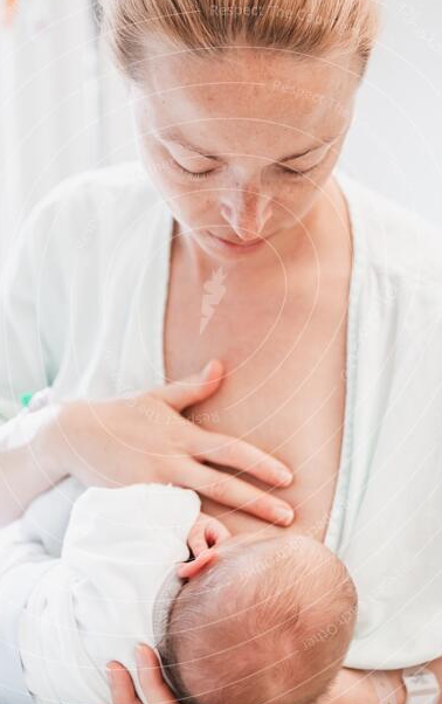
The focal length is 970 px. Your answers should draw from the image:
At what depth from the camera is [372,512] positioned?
2.17ft

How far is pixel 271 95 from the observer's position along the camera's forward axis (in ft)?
1.88

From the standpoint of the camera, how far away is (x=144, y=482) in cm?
67

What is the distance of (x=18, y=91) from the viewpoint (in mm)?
701

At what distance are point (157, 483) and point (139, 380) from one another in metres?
0.08

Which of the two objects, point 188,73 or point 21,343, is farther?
point 21,343

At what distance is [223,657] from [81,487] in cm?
15

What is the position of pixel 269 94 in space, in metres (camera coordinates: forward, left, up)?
(0.57, -0.03, 0.15)

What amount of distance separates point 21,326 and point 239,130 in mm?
234

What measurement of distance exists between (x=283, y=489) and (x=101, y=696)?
189mm

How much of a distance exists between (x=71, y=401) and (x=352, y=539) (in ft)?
0.73

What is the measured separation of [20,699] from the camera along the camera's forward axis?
0.68 m

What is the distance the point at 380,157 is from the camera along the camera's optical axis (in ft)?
2.20

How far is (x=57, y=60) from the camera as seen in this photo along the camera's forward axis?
688mm

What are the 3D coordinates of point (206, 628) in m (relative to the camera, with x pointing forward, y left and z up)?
(0.63, 0.01, -0.18)

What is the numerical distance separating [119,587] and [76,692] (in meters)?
0.08

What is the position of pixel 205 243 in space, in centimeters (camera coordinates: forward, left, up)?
(68, 1, 8)

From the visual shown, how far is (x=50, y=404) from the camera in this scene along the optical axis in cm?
71

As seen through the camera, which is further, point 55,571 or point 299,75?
point 55,571

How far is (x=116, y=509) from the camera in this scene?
26.2 inches

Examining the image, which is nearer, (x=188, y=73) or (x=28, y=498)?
(x=188, y=73)
